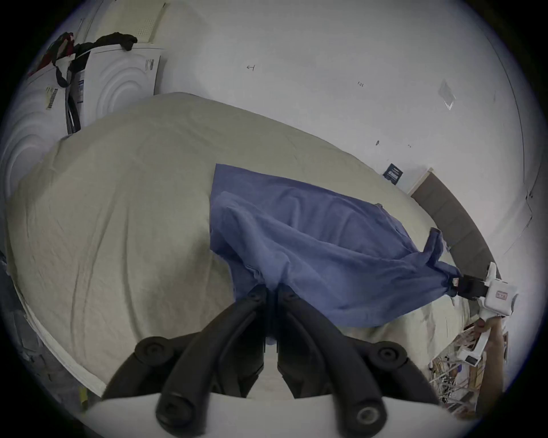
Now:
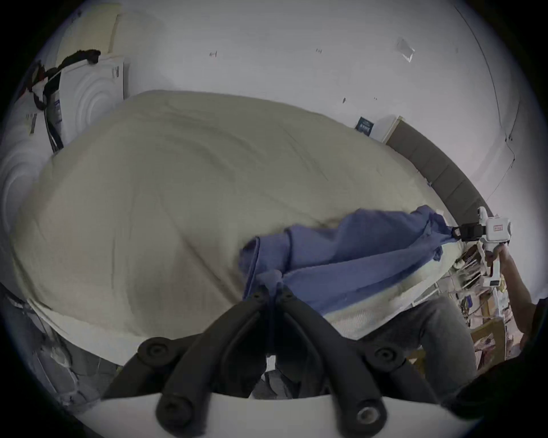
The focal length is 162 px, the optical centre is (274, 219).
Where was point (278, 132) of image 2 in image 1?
[296, 176]
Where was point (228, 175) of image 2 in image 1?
[209, 239]
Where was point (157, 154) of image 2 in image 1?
[141, 184]
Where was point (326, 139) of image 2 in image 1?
[350, 190]
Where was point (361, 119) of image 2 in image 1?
[391, 166]
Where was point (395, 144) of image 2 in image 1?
[420, 198]
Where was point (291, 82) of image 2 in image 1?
[325, 114]
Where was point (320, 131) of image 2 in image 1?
[345, 178]
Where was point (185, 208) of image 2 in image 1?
[145, 278]
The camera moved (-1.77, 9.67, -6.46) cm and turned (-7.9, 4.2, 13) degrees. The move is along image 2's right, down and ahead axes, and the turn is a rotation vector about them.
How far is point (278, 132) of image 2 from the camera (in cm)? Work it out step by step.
In image 1: (296, 176)
Lens distortion: too large to triangulate
Depth by eye ≈ 45.7 cm
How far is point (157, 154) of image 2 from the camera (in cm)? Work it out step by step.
In image 1: (141, 184)
Lens distortion: too large to triangulate
Depth by eye ≈ 25.3 cm
